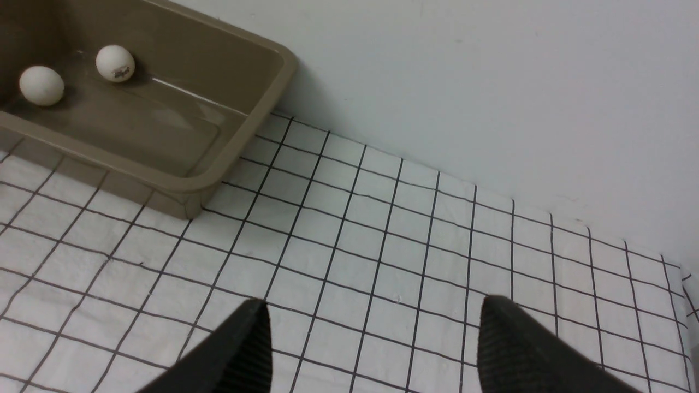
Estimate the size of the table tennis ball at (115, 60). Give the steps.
Real size ≈ 4.0 cm
Endpoints: (115, 45), (115, 81)
Apparent size = 81 − 45 = 36 px
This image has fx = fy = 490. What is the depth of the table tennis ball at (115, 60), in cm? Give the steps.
Depth = focal length × real size ÷ apparent size = 490 × 4.0 ÷ 36 = 54.4 cm
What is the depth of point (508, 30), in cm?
47.0
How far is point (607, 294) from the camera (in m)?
0.55
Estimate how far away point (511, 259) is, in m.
0.56
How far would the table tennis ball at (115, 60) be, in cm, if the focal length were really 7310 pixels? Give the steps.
Depth = focal length × real size ÷ apparent size = 7310 × 4.0 ÷ 36 = 812.2 cm
